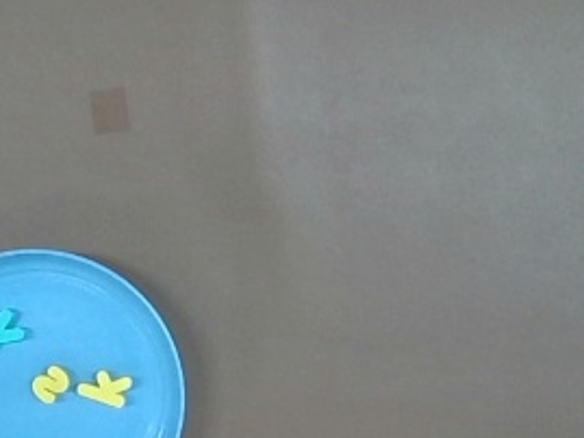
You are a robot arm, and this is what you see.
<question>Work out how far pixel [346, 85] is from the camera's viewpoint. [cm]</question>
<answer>58.4 cm.</answer>
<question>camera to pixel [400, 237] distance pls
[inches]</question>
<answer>23.2 in.</answer>
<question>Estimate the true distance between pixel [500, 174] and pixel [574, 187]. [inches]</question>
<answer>2.1 in.</answer>
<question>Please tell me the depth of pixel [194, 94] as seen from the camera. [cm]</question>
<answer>57.1 cm.</answer>
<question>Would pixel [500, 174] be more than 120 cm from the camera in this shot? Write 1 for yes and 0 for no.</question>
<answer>0</answer>
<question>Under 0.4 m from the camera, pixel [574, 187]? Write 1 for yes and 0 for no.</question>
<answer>0</answer>
